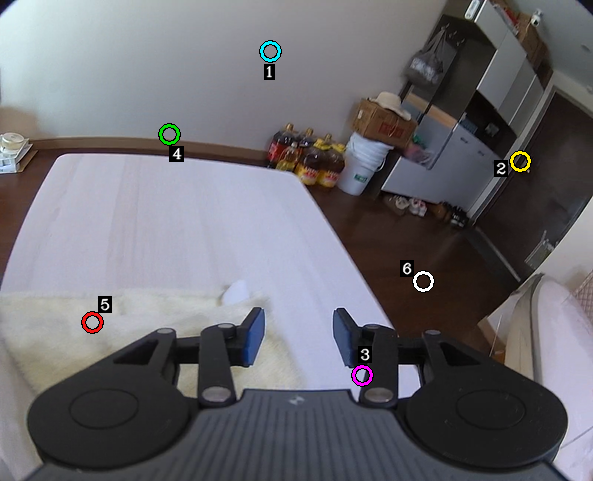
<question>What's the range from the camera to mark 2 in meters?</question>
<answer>2.19 metres</answer>
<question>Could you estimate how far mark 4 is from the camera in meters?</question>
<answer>1.45 metres</answer>
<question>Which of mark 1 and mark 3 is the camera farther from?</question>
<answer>Mark 1</answer>
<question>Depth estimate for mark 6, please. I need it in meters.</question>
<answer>1.58 metres</answer>
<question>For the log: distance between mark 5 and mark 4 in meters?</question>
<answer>1.63 metres</answer>
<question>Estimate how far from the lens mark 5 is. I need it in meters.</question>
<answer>0.16 metres</answer>
